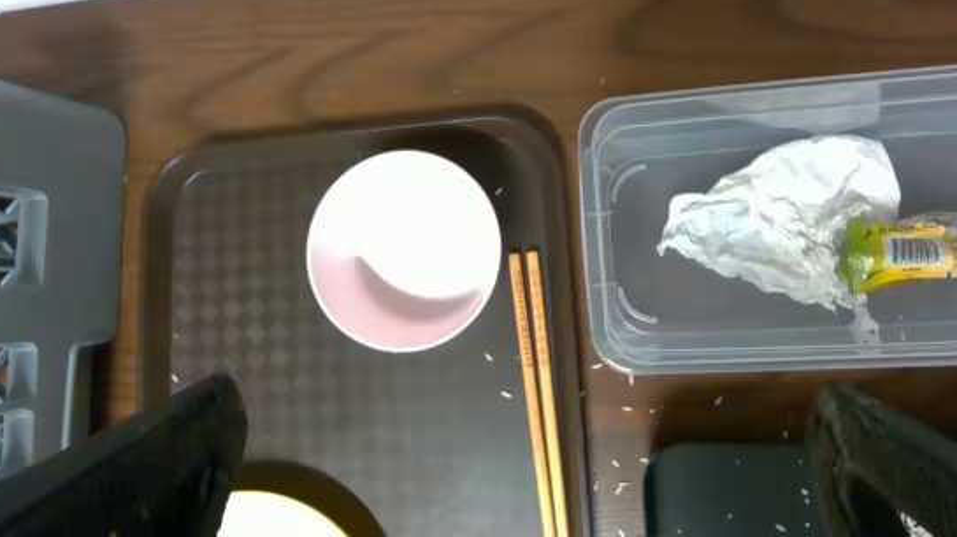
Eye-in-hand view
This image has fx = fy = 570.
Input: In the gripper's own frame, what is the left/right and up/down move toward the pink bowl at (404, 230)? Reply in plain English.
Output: The sideways and vertical offset from the gripper's axis to the pink bowl at (404, 230) is 7.8 centimetres left and 9.6 centimetres down.
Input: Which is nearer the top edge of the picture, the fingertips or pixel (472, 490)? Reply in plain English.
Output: The fingertips are nearer the top of the picture than pixel (472, 490).
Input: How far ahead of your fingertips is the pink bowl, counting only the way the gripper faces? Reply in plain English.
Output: To be level with the pink bowl, the gripper must still advance 27.4 centimetres.
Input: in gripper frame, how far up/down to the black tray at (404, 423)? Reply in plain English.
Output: The TCP, moving up or down in the gripper's frame to center on the black tray at (404, 423), needs to go 20.7 centimetres down.
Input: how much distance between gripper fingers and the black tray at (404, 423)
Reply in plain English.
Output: Measured at the fingertips, my distance to the black tray is 30.6 centimetres.
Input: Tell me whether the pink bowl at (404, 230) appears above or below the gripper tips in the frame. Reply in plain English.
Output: In the frame, the pink bowl at (404, 230) is above the gripper tips.
